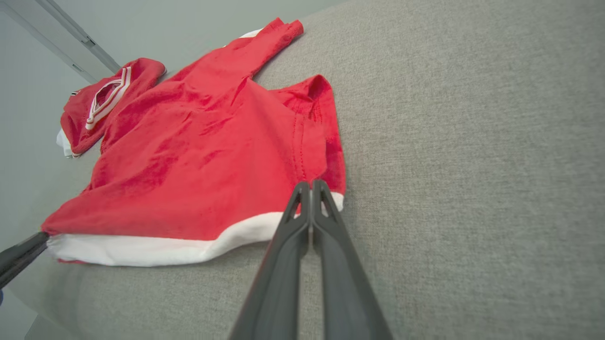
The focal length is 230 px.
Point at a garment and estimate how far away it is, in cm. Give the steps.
Location: (93, 104)
Opposite edges: (57, 143), (144, 58)
Size in the image = √((144 - 57)² + (143 - 58)²) = 122 px
Real size ≈ 24.0 cm
Distance = focal length · real size / size in the image = 230 · 24.0 / 122 = 45.2 cm
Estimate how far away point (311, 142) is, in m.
0.132
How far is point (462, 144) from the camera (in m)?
0.122
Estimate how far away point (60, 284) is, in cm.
23.4
